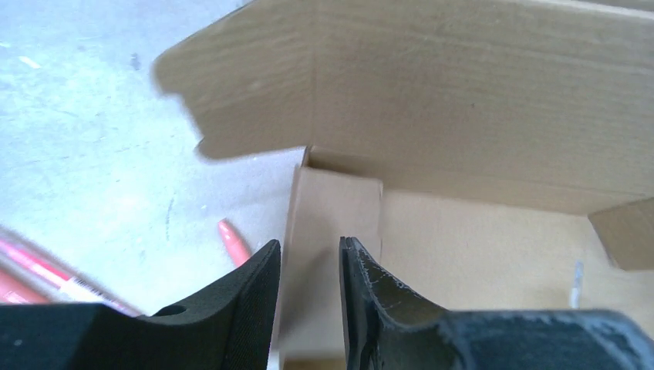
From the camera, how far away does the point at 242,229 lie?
0.223m

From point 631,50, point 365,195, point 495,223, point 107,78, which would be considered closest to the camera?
point 631,50

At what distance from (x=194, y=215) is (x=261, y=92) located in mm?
131

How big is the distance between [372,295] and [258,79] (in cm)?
7.4

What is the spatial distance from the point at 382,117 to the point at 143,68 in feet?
0.521

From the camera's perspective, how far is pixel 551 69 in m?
0.100

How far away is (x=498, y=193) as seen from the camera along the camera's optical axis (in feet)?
0.714

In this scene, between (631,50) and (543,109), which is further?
(543,109)

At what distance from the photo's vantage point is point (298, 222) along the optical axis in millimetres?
157

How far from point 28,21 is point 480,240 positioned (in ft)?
1.031

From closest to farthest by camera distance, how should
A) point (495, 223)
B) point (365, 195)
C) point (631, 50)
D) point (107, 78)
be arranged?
point (631, 50) → point (365, 195) → point (107, 78) → point (495, 223)

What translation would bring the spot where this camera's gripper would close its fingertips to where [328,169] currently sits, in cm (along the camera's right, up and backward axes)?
(0.6, 3.4, -3.1)

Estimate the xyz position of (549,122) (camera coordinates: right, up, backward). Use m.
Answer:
(0.084, 0.024, -0.127)

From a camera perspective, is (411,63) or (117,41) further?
(117,41)

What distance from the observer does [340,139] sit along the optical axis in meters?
0.148

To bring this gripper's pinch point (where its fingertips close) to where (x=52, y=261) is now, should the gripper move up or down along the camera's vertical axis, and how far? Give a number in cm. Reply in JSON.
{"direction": "down", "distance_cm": 2.0}

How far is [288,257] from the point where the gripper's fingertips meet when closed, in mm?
15

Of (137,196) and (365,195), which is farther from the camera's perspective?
(137,196)

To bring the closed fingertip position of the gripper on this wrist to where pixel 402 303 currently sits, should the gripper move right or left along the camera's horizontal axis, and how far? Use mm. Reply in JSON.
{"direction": "right", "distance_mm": 25}

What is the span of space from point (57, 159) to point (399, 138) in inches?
7.71

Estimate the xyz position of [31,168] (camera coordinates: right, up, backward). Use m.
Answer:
(-0.173, 0.010, -0.189)

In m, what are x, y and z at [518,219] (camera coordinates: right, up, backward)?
(0.141, -0.025, -0.250)

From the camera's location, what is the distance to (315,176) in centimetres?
16.4

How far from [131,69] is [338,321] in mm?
188

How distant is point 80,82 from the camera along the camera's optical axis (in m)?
0.194

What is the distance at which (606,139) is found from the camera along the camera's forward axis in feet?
0.440

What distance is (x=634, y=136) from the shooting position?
0.129m
